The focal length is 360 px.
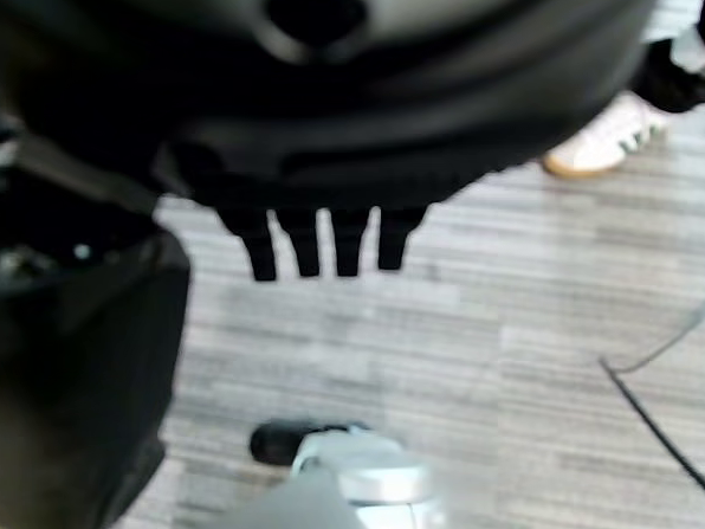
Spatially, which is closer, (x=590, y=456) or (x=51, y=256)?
(x=51, y=256)

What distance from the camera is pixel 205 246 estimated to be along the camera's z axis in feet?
2.04

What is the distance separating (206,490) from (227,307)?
274 mm

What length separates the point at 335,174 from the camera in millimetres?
57

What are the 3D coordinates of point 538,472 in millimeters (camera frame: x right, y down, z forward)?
(258, 289, 484)

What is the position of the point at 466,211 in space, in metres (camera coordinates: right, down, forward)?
(0.194, -0.091, 0.609)

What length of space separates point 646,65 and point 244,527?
2.273ft

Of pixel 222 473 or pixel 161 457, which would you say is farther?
pixel 222 473

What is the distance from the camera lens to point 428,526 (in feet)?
0.60

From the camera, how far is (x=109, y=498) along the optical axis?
9.7cm

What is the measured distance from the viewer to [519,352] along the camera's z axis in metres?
0.53

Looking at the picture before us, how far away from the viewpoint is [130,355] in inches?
3.10

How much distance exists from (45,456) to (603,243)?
2.255 ft

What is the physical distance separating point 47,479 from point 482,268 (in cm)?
57.4

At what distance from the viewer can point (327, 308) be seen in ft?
1.89

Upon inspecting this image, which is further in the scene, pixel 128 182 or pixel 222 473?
pixel 222 473

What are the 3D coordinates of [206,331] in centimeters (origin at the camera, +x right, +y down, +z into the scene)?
(-24.2, 11.1, 57.5)

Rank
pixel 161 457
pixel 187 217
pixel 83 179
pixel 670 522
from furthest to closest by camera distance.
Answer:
pixel 187 217 > pixel 670 522 > pixel 161 457 > pixel 83 179

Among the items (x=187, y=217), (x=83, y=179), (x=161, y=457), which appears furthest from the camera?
(x=187, y=217)

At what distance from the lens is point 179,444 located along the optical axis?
52.4 cm

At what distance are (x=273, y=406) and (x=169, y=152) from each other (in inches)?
21.39

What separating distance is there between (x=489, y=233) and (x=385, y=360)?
0.890 ft

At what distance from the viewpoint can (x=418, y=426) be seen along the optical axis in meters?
0.51
